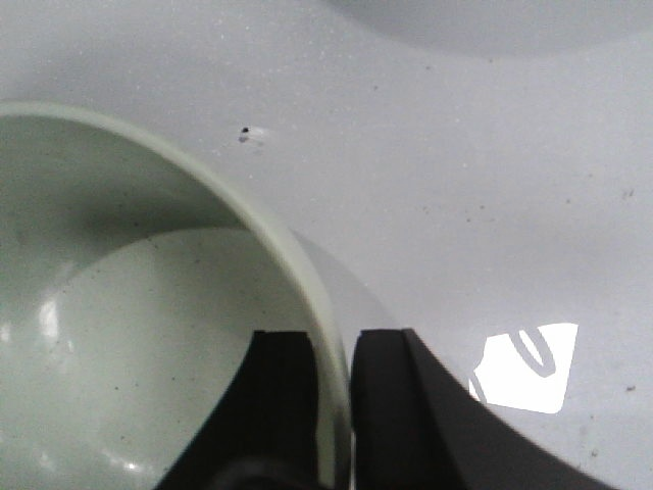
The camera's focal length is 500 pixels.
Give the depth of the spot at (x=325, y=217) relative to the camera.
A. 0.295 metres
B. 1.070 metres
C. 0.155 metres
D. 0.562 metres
C
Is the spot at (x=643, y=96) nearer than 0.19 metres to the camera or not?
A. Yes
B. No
A
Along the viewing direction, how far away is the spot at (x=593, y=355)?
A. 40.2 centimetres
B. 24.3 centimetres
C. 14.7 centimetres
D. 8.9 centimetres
C
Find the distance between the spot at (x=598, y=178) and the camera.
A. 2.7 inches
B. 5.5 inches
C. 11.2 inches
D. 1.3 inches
B
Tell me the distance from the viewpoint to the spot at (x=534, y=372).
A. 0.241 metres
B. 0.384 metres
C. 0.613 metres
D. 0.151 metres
D
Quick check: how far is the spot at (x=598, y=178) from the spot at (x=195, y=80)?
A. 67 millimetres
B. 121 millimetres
B
